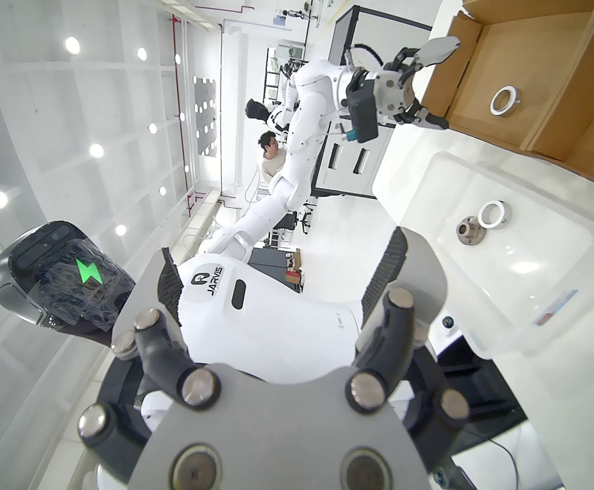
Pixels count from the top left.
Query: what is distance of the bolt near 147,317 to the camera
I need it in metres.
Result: The depth is 0.075 metres.
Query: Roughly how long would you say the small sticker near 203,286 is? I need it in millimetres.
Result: Roughly 86 millimetres at its longest.
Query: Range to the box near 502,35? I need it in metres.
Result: I'd say 0.360 metres.
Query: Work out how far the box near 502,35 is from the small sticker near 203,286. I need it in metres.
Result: About 0.739 metres apart.
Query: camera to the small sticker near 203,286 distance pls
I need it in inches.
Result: It's roughly 15.7 inches from the lens.
